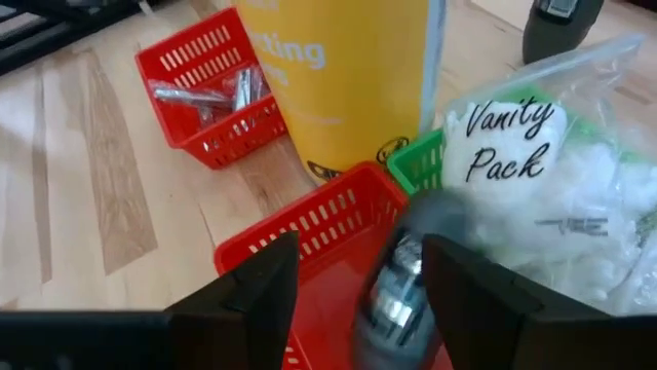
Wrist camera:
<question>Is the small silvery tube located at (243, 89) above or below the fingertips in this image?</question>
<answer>above</answer>
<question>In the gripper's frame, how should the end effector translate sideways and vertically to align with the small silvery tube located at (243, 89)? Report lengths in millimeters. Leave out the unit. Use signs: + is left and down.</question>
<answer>[94, -30]</answer>
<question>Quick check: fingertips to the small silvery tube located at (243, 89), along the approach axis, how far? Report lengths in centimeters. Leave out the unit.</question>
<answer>23.7</answer>
